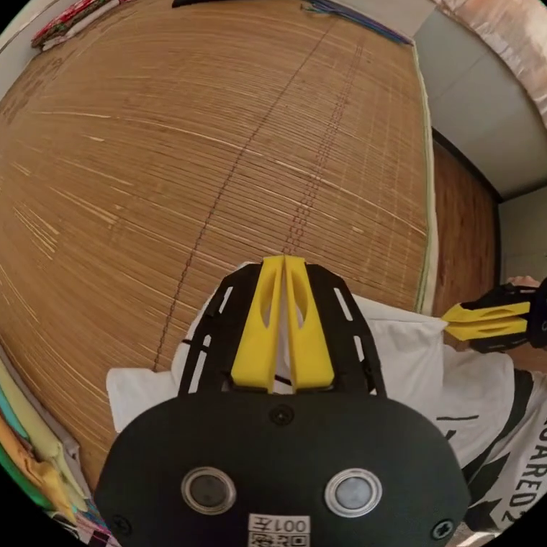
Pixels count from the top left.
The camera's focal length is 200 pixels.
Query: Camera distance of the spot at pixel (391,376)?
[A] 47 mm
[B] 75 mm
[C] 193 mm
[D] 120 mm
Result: [C] 193 mm
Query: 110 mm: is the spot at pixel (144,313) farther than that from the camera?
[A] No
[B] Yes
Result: [B] Yes
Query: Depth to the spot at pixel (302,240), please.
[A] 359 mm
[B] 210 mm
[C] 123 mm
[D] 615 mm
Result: [B] 210 mm
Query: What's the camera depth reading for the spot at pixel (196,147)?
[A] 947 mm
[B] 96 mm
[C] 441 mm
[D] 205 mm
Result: [D] 205 mm
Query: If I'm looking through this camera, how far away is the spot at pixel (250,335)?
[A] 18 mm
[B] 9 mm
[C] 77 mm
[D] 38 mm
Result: [C] 77 mm
